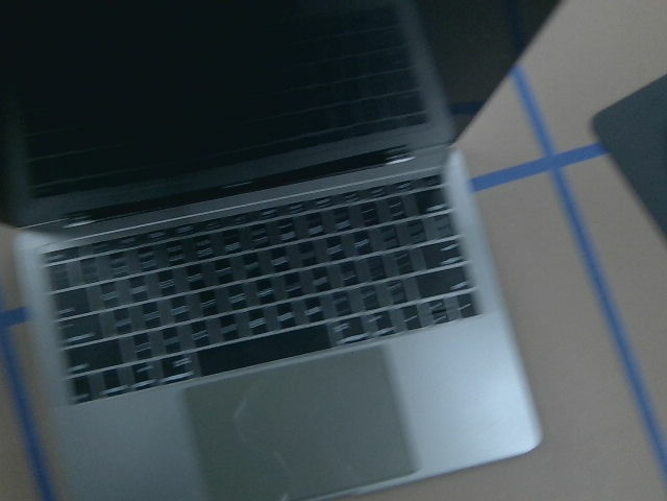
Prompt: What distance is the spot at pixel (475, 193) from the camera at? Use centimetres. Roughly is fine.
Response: The depth is 34cm.

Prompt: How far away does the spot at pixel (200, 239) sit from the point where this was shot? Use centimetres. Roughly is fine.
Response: The spot at pixel (200, 239) sits about 33cm away.

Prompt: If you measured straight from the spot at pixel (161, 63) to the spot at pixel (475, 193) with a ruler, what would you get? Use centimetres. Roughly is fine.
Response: The distance is about 23cm.

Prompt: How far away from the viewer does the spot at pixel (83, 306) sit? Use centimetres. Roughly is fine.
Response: The spot at pixel (83, 306) sits about 32cm away.

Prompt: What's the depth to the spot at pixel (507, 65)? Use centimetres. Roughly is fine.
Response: The spot at pixel (507, 65) sits about 25cm away.

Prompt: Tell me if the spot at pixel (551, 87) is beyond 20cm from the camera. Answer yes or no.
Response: Yes

